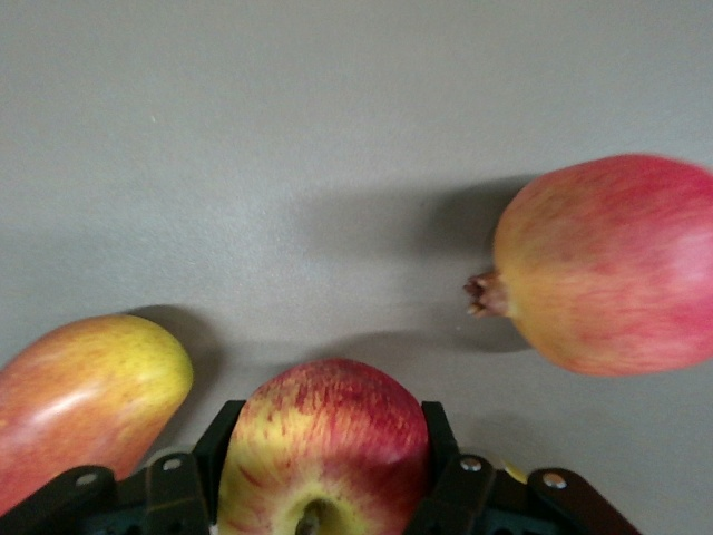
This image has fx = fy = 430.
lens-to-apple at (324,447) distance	119 millimeters
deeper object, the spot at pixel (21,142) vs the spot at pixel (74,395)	the spot at pixel (21,142)
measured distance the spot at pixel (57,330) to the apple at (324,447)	120 millimeters
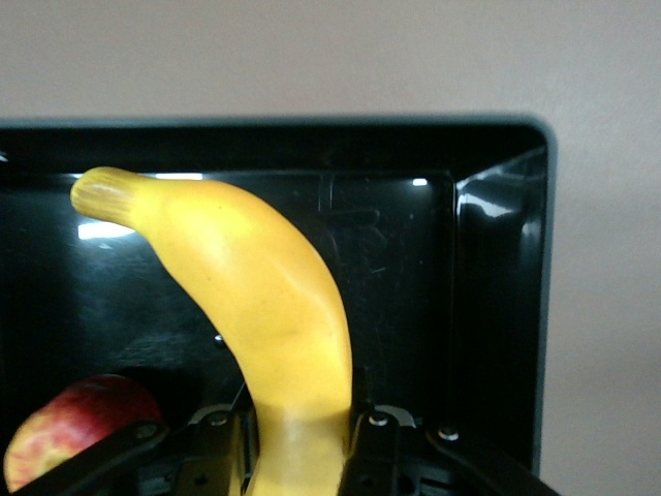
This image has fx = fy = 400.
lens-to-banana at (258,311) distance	119 millimeters
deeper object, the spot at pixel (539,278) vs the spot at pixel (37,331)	the spot at pixel (37,331)
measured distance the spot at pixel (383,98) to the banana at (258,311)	174 millimeters
